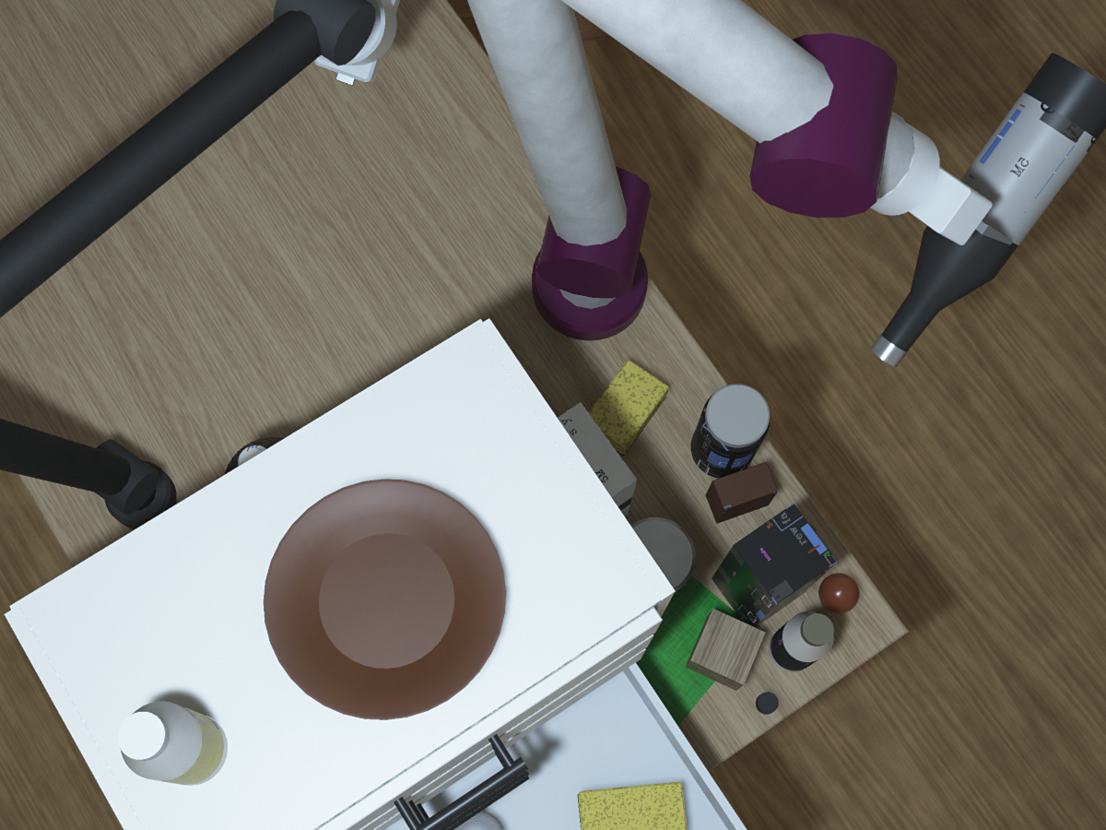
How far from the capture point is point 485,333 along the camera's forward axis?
118.3cm

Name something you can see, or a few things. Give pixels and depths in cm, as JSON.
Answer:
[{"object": "ball", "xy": [839, 593], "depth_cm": 155.2}, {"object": "jar", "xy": [730, 430], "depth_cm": 149.7}]

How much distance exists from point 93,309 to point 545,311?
1.676ft

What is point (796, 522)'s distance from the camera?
1421 mm

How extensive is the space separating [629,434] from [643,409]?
0.032 m

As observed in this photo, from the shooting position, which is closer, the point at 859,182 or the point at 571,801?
the point at 859,182

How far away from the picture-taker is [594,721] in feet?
4.759

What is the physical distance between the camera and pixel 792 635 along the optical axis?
4.789 feet

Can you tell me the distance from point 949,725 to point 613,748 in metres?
1.190

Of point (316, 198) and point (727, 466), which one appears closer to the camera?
point (727, 466)

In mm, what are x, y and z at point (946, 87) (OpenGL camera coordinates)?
(737, 614, -2781)

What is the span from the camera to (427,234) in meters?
1.705

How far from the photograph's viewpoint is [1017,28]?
281.7cm

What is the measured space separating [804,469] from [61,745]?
4.352 ft

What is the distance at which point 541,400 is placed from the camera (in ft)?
3.831

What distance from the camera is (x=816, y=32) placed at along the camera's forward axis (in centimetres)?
281.0

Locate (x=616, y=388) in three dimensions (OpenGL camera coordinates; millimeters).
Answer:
(69, 29, -1613)

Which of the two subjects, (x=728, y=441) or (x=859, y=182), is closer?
(x=859, y=182)
